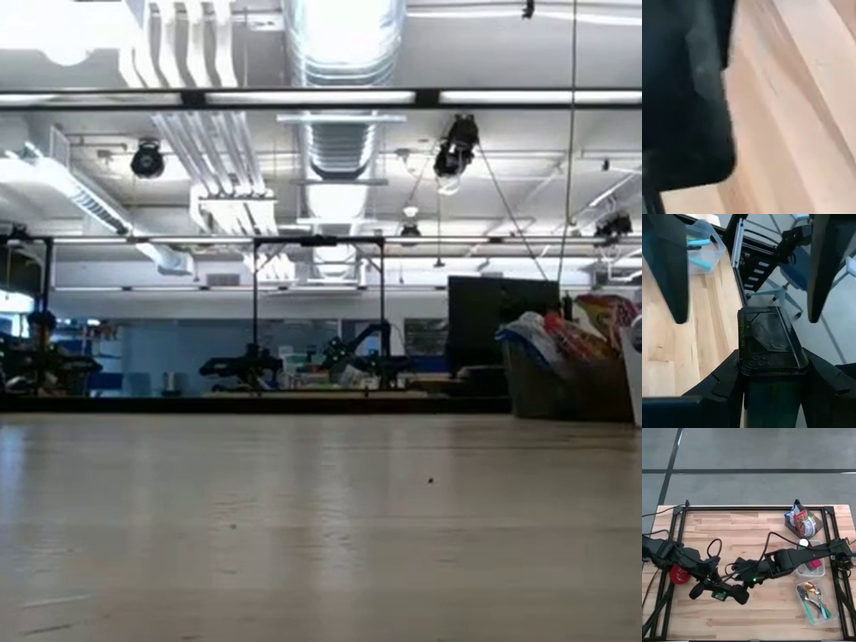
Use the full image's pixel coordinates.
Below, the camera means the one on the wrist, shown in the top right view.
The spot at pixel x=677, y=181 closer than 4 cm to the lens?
no
